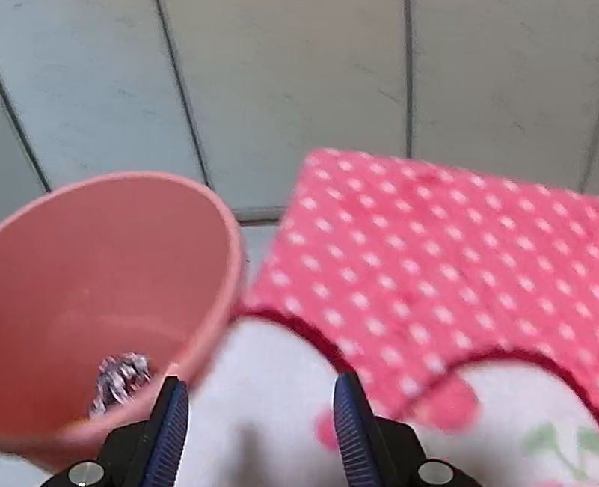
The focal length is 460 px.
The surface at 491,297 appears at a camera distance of 219 mm.
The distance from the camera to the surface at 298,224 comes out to 258 mm.
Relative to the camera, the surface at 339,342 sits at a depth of 209 mm.
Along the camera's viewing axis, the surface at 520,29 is 646 mm out.
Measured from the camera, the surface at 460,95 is 744 mm away.
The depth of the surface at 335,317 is 219 mm.
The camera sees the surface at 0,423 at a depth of 249 mm.
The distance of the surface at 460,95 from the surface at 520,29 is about 166 mm.
